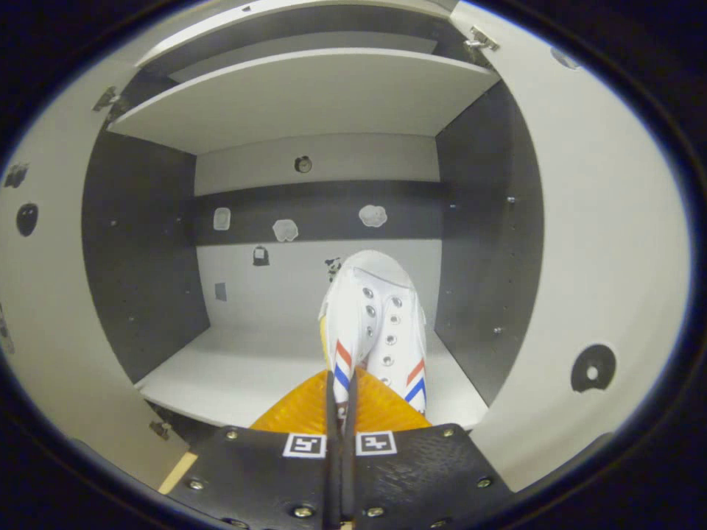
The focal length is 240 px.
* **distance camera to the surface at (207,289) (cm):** 44.4
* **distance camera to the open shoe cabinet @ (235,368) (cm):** 31.8
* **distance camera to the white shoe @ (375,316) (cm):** 15.8
